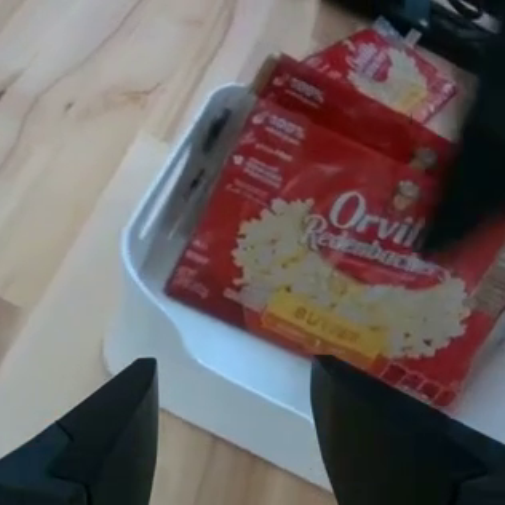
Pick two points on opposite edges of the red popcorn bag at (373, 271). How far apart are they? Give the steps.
True span ≈ 15.6 cm
Edges: (211, 192), (491, 328)
Apparent span = √((491 - 211)² + (328 - 192)²) = 311 px
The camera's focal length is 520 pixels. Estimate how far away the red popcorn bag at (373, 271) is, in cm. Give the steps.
Distance = focal length · true span / apparent span = 520 · 15.6 / 311 = 26.1 cm
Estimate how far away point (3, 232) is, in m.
0.282
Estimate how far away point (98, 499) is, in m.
0.061
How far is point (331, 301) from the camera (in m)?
0.261
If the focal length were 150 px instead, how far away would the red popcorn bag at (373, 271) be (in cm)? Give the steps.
Distance = focal length · true span / apparent span = 150 · 15.6 / 311 = 7.5 cm
